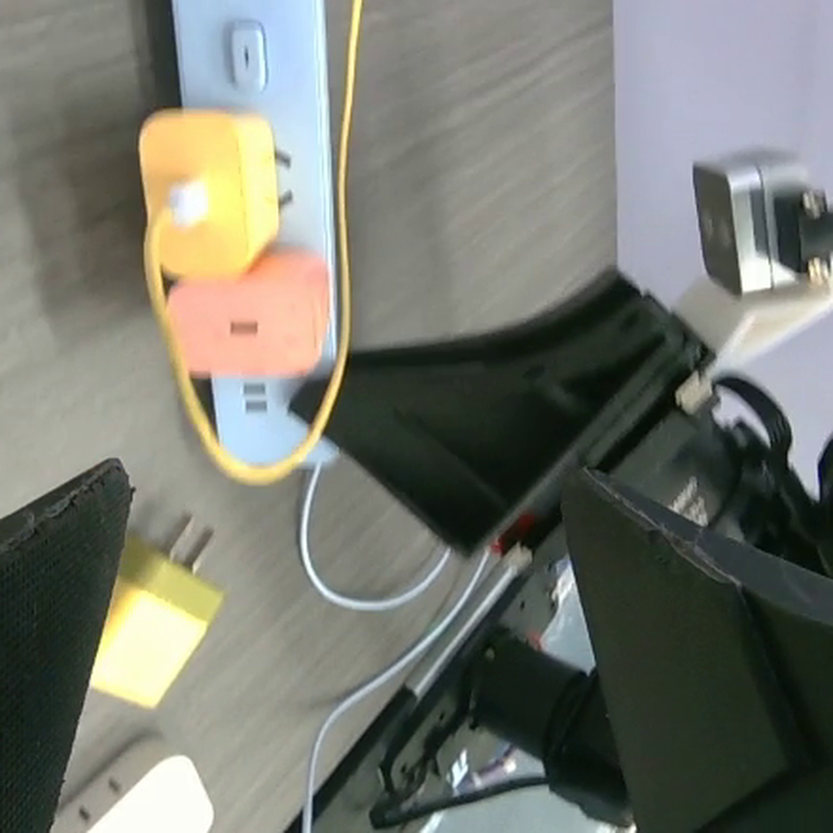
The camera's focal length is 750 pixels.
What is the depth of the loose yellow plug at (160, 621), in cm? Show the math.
Physical span ≈ 6.4 cm
Opposite edges: (139, 706), (185, 524)
Span in pixels = √((185 - 139)² + (706 - 524)²) = 188 px
Distance = focal length · physical span / span in pixels = 750 · 6.4 / 188 = 25.5 cm
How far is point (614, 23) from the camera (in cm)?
46.6
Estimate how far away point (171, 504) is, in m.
0.272
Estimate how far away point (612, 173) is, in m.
0.509
